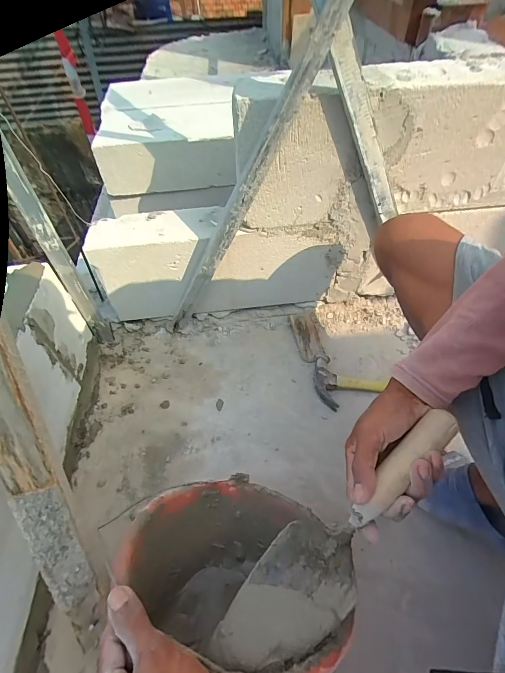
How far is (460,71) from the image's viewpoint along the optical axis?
0.477 meters

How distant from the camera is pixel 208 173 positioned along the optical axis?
0.691 m

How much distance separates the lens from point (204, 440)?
63.4cm

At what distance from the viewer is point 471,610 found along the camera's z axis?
47.5 cm

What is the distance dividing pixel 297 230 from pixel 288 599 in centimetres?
52.1

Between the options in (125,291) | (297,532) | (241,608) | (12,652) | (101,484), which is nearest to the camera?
(241,608)

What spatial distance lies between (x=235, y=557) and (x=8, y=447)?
1.057 ft

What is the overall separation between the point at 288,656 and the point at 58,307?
1.901ft

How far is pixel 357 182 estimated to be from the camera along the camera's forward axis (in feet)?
1.818

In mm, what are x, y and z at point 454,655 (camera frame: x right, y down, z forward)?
(260, 410, 452)

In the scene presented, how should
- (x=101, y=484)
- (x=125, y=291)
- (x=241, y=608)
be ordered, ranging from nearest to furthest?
(x=241, y=608)
(x=101, y=484)
(x=125, y=291)

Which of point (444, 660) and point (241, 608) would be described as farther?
point (444, 660)

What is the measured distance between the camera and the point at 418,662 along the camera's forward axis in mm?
451

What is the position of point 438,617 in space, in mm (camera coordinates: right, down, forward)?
(251, 380, 475)

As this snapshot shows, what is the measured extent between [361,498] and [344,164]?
1.502 ft

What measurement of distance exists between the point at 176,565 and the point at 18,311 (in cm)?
41.5

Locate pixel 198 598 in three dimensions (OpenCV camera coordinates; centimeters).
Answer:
(-7.1, 34.5, 46.4)

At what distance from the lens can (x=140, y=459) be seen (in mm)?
615

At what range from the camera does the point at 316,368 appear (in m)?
0.691

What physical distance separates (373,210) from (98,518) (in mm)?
678

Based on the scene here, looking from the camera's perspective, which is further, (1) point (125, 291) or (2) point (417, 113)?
(1) point (125, 291)

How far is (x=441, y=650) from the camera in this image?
1.497ft

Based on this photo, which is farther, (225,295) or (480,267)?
(225,295)
